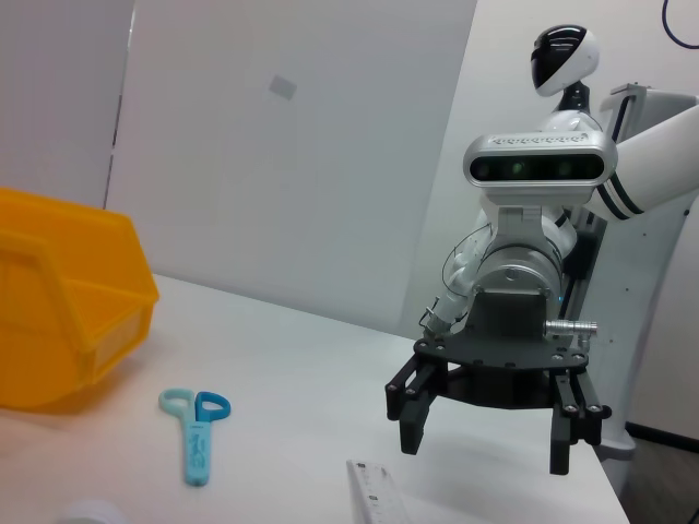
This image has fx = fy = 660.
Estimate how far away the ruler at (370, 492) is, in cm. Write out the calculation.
Actual size ~ 3.0 cm
Endpoints: (352, 495), (396, 489)
Size in the image = sqrt((396 - 352)**2 + (495 - 489)**2) = 44 px
Depth = focal length * actual size / size in the image = 660 * 3.0 / 44 = 45.0 cm
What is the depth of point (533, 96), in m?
2.416
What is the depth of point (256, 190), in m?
0.847
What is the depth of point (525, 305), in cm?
42.2
